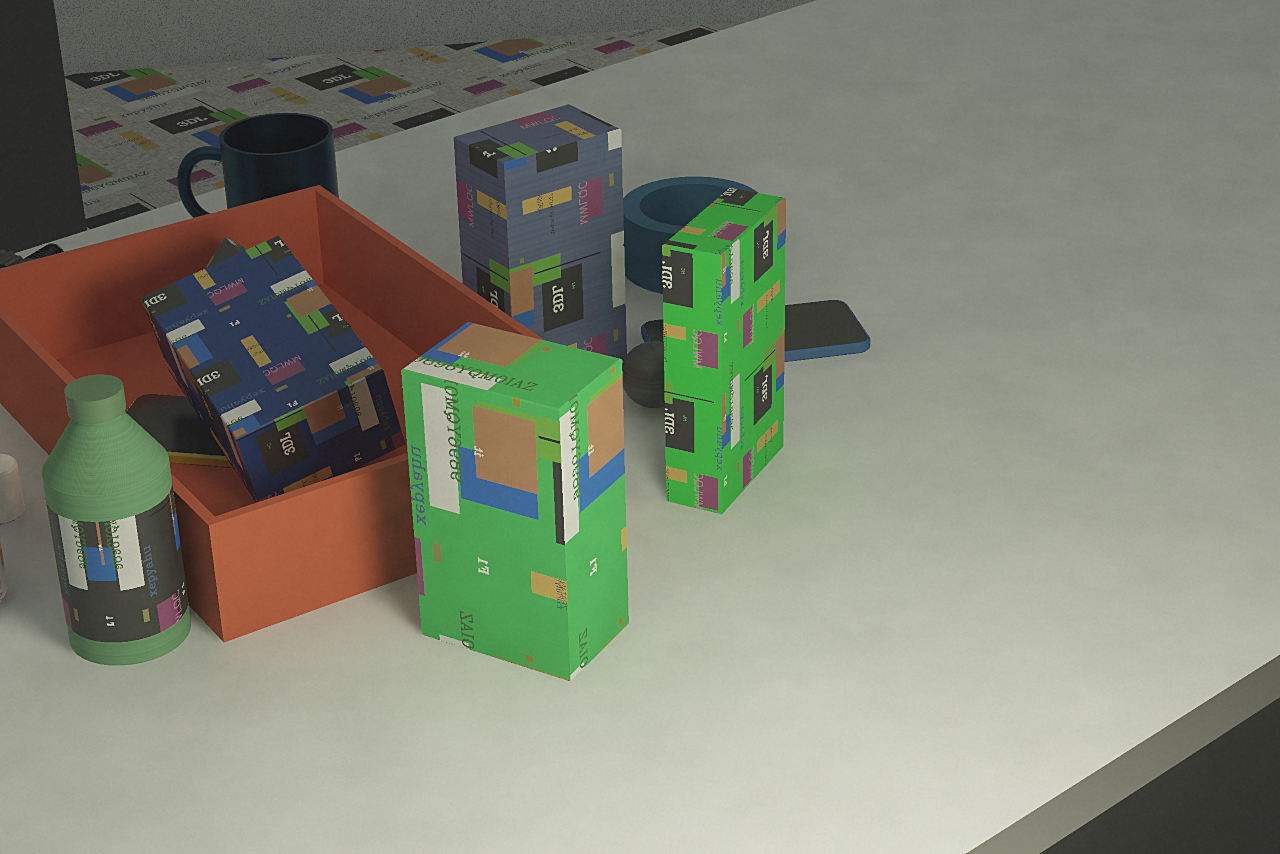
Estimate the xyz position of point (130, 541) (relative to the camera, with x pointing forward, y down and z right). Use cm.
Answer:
(123.2, 6.0, -26.8)

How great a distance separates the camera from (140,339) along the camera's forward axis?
1604 millimetres

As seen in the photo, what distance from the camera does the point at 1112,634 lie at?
127.3 cm

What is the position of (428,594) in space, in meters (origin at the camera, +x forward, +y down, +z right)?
(1.269, 0.091, -0.114)

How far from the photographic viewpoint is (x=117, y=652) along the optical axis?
4.139 feet

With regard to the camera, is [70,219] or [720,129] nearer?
[720,129]

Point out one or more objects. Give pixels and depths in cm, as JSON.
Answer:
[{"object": "box", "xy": [518, 497], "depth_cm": 120.4}]

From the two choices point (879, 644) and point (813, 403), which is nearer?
point (879, 644)

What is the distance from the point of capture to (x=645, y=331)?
1.588 meters

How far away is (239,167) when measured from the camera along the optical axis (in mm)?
1667

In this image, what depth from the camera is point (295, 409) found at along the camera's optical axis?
1.366 meters

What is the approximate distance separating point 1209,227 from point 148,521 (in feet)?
2.852

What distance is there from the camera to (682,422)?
54.07 inches

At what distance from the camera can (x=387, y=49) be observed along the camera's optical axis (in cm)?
455.8

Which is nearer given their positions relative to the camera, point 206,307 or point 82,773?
point 82,773

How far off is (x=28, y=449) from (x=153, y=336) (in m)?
0.159

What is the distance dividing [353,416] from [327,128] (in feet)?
1.252

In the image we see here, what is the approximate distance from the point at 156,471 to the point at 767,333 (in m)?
0.377
